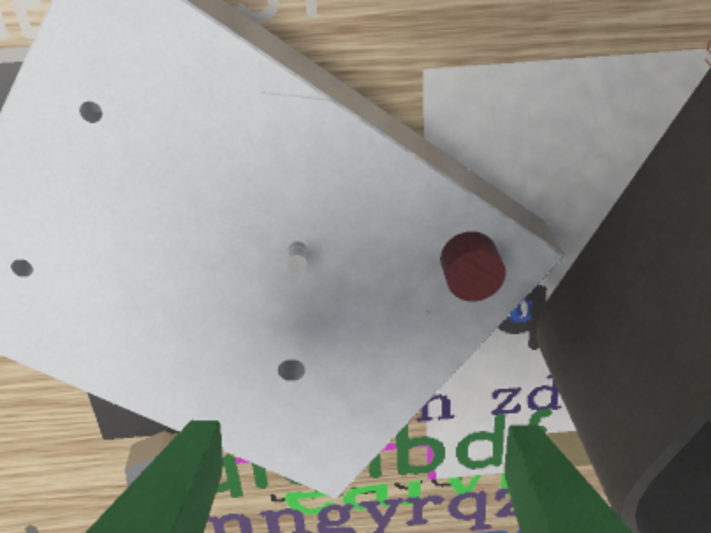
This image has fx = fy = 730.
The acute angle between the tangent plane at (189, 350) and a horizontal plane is 0°.
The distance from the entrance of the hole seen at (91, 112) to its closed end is 0.6 cm.
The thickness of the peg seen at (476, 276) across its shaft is 1.3 cm.
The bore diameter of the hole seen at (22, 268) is 0.5 cm.
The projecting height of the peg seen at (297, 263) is 0.6 cm.
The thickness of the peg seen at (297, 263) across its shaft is 0.4 cm.
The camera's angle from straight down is 30°.
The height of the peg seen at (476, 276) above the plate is 0.9 cm.
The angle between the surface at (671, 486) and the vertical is 0°.
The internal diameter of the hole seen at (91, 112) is 0.4 cm.
